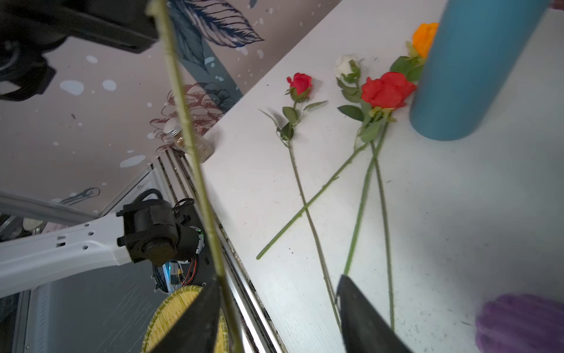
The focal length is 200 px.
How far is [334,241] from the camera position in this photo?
0.329 m

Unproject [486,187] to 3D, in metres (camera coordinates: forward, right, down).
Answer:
(0.284, 0.296, 0.019)

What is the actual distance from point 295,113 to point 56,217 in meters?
0.654

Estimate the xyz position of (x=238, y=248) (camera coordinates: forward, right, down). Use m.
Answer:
(0.387, -0.083, 0.137)

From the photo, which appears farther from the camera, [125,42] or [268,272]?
[268,272]

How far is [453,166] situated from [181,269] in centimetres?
52.9

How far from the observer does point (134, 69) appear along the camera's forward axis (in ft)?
1.499

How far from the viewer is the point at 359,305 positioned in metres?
0.074

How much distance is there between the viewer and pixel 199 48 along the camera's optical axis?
507 mm

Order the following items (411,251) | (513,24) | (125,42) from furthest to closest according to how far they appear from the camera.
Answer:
(411,251) > (513,24) > (125,42)

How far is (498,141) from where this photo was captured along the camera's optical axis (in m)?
0.302

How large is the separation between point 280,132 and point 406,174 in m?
0.258

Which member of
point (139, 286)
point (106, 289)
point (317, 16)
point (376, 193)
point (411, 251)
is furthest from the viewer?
point (317, 16)

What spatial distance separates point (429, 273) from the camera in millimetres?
270

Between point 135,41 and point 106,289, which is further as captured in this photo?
point 106,289

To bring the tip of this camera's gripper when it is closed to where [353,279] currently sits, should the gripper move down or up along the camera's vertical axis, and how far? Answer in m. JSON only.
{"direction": "down", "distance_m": 0.099}

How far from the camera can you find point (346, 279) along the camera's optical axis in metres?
0.098

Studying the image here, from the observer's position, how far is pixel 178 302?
361mm

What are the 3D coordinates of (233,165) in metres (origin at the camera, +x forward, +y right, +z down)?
(0.480, -0.116, -0.018)

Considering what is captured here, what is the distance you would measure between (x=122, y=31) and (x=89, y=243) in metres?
0.290

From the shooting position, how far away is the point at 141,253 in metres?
0.306

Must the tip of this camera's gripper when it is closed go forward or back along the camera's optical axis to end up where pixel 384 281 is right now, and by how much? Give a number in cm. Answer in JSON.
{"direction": "forward", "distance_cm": 19.0}

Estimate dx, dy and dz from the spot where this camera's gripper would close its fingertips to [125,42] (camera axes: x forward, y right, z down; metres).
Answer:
(0.025, -0.093, -0.124)

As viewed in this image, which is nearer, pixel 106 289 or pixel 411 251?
pixel 411 251

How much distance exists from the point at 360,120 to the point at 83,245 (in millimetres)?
472

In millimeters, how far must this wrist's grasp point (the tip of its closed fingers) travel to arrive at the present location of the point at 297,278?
260

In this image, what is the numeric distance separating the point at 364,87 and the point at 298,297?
347 millimetres
